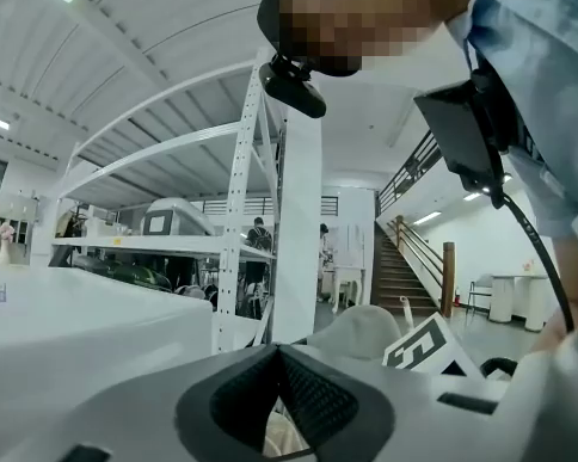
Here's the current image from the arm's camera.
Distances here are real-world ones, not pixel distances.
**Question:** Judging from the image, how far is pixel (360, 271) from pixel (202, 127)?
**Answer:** Roughly 2695 mm

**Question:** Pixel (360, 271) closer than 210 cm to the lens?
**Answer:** No

